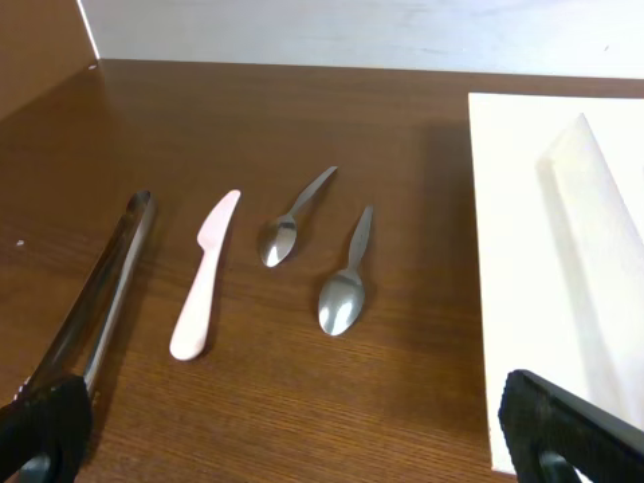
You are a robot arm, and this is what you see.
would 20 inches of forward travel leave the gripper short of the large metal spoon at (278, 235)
No.
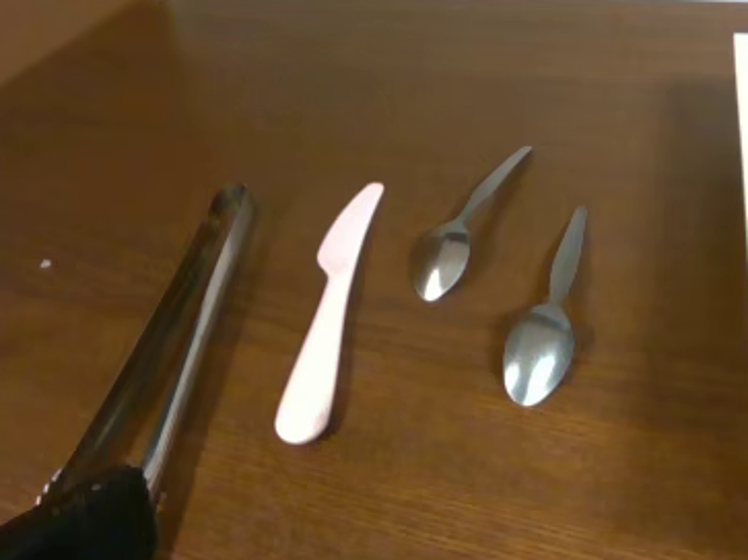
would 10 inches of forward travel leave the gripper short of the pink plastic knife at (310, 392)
No.
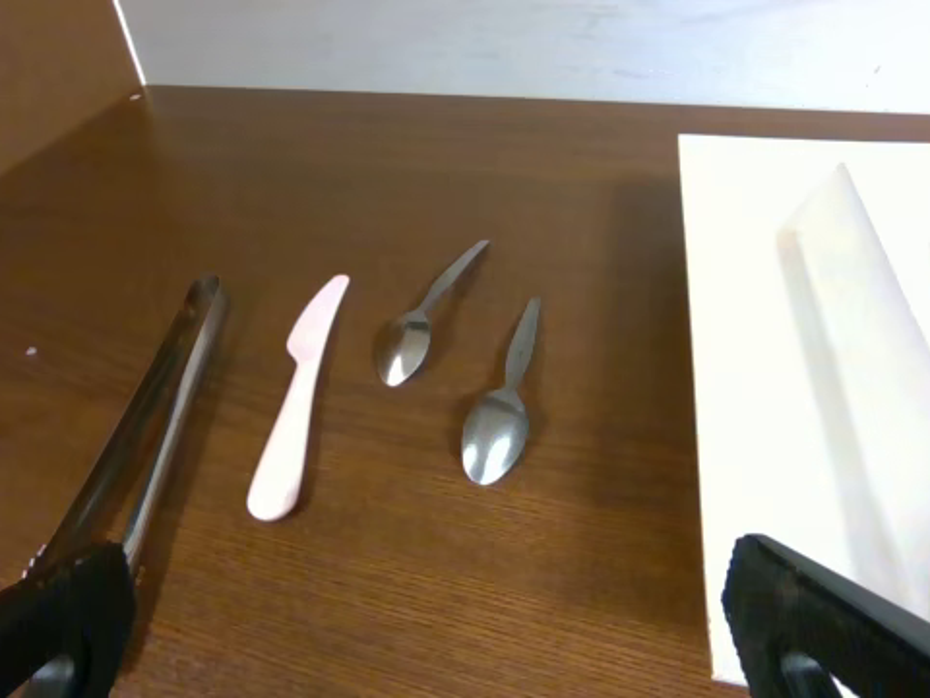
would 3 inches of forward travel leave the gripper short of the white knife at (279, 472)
Yes.
